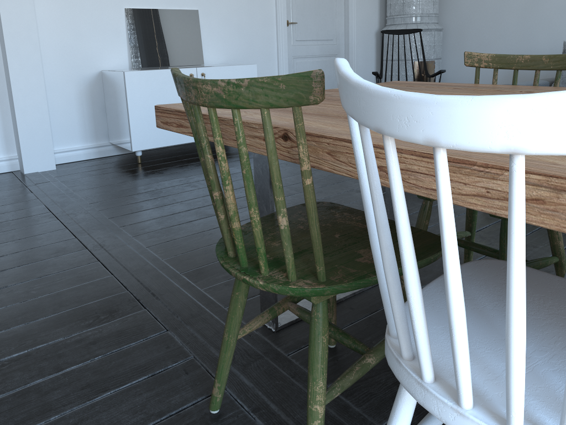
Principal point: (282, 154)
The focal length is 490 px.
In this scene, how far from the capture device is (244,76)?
14.1 feet

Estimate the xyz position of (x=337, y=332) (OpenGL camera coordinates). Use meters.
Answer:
(0.12, -0.40, -1.09)

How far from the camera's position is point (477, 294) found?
2.70 feet

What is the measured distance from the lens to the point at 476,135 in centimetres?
42

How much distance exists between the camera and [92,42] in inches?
158

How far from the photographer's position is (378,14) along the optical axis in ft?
19.7

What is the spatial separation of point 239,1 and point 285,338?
3926 mm

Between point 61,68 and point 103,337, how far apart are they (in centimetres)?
295

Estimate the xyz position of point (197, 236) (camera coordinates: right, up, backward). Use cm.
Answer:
(-41, -39, -232)

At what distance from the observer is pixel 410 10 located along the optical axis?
5.57m

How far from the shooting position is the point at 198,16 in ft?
14.9

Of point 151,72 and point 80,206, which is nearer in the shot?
point 80,206

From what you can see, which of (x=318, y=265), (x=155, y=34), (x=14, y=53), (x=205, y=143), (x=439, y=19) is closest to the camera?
(x=318, y=265)

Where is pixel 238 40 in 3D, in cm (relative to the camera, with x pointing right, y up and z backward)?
(-44, 113, -485)

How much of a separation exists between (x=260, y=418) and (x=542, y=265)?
2.96 feet

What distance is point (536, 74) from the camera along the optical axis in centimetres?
157

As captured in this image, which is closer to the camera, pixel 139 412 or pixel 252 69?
pixel 139 412

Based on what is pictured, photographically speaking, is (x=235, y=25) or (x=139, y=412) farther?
(x=235, y=25)

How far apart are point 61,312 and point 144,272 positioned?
0.35 metres

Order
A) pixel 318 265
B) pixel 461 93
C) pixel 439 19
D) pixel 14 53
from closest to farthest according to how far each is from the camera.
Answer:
1. pixel 318 265
2. pixel 461 93
3. pixel 14 53
4. pixel 439 19

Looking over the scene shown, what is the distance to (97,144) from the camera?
4155 mm

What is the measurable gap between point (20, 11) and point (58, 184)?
4.19 ft

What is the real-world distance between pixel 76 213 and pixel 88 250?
589 millimetres
